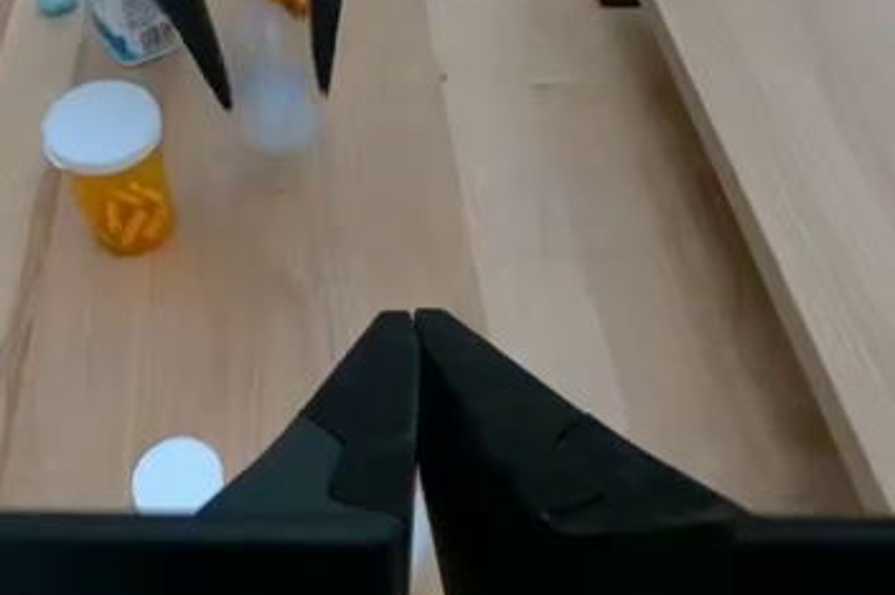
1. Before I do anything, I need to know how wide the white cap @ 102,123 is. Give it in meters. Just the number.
0.046
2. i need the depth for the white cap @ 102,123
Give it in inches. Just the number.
12.6
